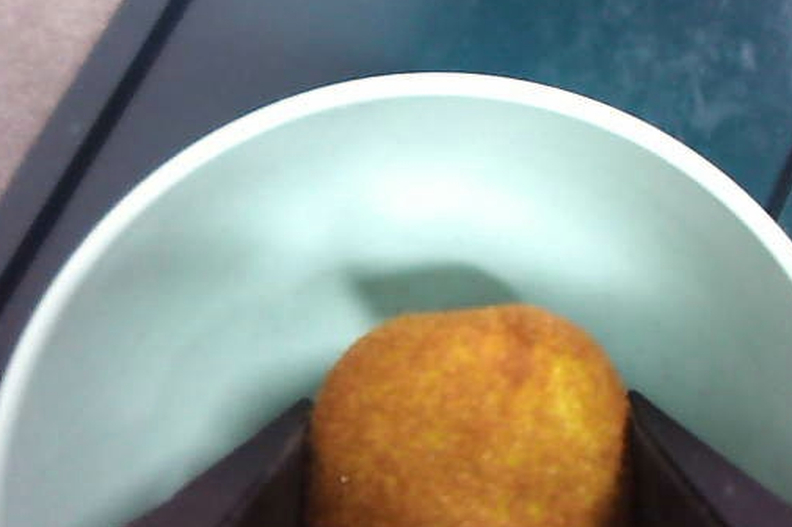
**Question:** Ignoring left-right and up-down, how far ahead of the fingers along the tool axis is the bowl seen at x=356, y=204?
(A) 2.4 centimetres (B) 5.3 centimetres
**Answer:** A

**Question:** With respect to the gripper, is the bowl located on the left or on the right?
(A) right (B) left
**Answer:** B

**Question:** Gripper-frame vertical error to the bowl?
(A) 3.1 centimetres up (B) 3.1 centimetres down
**Answer:** A

